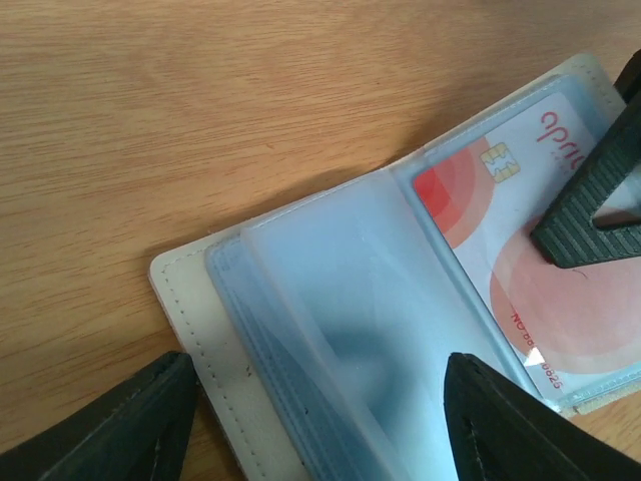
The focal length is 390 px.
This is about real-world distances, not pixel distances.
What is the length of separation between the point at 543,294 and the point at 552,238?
1.7 centimetres

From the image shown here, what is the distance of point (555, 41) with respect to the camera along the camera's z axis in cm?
21.0

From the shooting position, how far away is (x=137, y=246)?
0.344 feet

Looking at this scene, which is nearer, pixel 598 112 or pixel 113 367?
pixel 113 367

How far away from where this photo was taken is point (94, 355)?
9.4 centimetres

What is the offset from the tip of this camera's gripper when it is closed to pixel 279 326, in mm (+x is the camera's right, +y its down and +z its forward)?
(-10, -11, 7)

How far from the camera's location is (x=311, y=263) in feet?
0.360

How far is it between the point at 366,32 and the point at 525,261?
11.0cm

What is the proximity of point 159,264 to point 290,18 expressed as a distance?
106mm

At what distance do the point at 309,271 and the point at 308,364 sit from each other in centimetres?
2.5

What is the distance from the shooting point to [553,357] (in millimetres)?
115

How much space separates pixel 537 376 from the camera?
11.6 centimetres

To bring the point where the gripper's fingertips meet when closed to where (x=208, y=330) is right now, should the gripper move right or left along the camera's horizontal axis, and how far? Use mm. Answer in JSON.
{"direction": "left", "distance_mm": 29}

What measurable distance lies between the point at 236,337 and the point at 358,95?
0.326 ft

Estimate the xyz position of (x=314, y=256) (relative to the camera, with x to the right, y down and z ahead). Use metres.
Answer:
(-0.001, 0.005, 0.111)

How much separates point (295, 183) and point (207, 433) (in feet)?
0.247

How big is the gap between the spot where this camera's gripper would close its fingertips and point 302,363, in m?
0.007

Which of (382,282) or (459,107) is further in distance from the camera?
(459,107)

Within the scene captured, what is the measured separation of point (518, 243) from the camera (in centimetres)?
12.1

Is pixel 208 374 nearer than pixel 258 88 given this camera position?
Yes

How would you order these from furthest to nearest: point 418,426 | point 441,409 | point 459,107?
point 459,107 → point 418,426 → point 441,409

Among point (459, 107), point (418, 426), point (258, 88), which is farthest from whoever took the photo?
point (459, 107)

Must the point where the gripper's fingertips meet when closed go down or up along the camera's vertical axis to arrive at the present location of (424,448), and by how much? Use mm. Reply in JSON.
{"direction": "down", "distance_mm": 22}

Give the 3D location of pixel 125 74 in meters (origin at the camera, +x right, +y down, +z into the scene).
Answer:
(-0.059, -0.050, 0.119)

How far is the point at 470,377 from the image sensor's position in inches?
3.08

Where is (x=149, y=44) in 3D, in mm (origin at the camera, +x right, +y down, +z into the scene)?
(-54, -62, 125)

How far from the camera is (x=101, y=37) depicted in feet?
0.395
